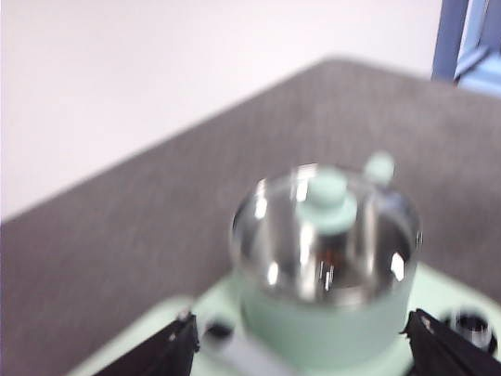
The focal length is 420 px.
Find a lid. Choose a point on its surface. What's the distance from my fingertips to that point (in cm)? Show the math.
Where the fingertips would meet: at (307, 324), depth ≈ 12.3 cm
Lid: at (328, 225), depth ≈ 34.5 cm
Forward = object depth - fingertip depth = 34.5 - 12.3 = 22.2 cm
Right of the fingertips ≈ 1.9 cm
Down from the fingertips ≈ -2.8 cm
Straight-line distance = √(forward² + right² + down²) = √(22.2² + 1.9² + (-2.8)²) = 22.5 cm
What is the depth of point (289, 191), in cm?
38.9
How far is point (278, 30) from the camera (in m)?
0.901
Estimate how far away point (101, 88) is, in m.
0.646
